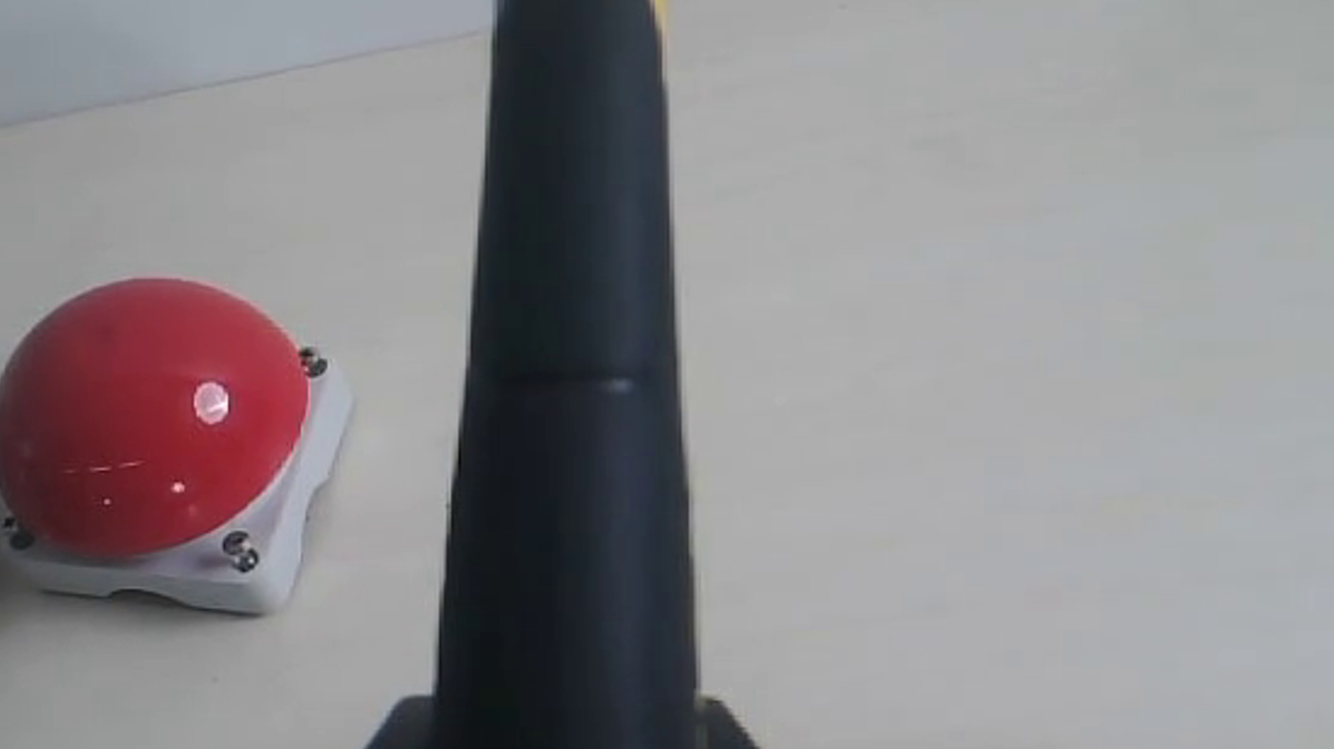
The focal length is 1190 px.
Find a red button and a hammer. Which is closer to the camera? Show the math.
Red button: pixel (154, 420), depth ≈ 32.5 cm
Hammer: pixel (573, 469), depth ≈ 9.1 cm
Compare the depths: 9.1 < 32.5
Answer: hammer
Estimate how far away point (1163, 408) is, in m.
0.351
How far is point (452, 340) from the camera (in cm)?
40.6
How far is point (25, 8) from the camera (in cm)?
45.7
